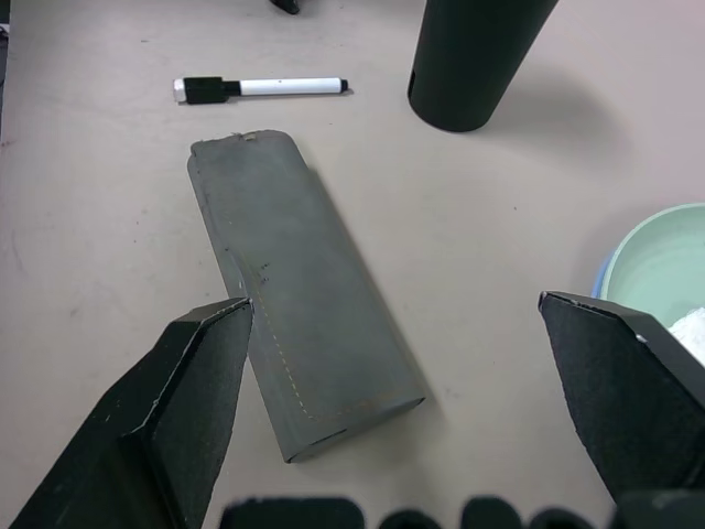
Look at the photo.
Q1. Could you estimate how far the blue plate at [598, 283] is from the camera?
A1. 22.3 cm

Q2. quick check: the point at [451, 64] or the point at [387, 69] closer to cam?
A2. the point at [451, 64]

Q3. How much further from the lens than the point at [422, 356] is the point at [230, 25]?
A3. 12.2 cm

Q4. Depth of the point at [231, 189] from the viewer?
A4. 21.2 cm

Q5. For this image, is the point at [523, 123] less than 13 cm away from the camera? Return a boolean.
A5. false

Q6. Find the distance between the point at [355, 368] and the camera.
A6. 17.3 cm

Q7. How far do you reckon the blue plate at [598, 283] is from the point at [230, 25]?
A7. 30.9 cm

